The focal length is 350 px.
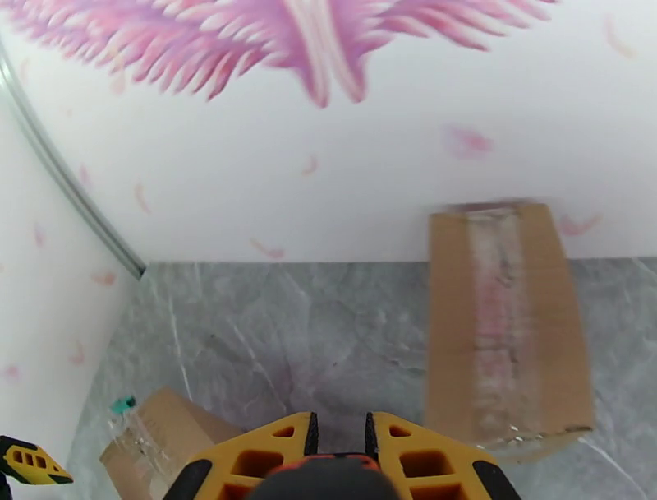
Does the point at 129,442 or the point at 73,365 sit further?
the point at 73,365

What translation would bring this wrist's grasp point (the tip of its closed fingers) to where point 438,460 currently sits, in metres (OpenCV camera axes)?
(0.021, -0.001, -0.024)

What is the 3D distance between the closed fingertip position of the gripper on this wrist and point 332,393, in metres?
0.355

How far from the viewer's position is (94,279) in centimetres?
62.9

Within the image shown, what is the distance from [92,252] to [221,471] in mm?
781

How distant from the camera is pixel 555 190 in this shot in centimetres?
36.2

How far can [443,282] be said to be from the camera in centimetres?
29.2

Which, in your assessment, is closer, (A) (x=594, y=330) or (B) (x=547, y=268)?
(B) (x=547, y=268)

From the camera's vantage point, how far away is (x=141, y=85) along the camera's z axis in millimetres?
374

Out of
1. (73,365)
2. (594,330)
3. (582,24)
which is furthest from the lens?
(73,365)

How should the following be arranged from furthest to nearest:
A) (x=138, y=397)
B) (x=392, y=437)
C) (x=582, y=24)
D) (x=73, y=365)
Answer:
(x=73, y=365) → (x=138, y=397) → (x=582, y=24) → (x=392, y=437)

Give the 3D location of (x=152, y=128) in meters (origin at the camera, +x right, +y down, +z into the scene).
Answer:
(-0.277, -0.183, 0.431)

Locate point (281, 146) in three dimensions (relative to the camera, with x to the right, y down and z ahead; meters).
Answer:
(-0.073, -0.132, 0.417)

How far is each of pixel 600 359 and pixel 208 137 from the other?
60.0cm

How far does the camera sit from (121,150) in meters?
0.473

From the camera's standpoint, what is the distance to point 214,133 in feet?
1.378

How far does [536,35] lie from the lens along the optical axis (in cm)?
23.6

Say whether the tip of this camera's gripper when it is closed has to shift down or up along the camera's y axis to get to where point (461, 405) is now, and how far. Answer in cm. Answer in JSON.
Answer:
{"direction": "down", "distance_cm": 5.9}

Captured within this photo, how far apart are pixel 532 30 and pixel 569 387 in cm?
31.4

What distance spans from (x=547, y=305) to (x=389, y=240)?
0.281 metres

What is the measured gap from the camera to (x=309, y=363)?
0.458 meters

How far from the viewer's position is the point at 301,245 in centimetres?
55.6

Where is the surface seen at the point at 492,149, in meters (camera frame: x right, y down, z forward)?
(0.172, -0.116, 0.349)

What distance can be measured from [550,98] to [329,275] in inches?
16.18

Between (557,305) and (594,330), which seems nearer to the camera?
(557,305)

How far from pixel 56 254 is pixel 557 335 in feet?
2.726

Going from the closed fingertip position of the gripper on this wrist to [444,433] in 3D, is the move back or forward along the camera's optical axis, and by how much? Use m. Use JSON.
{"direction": "forward", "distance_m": 0.117}
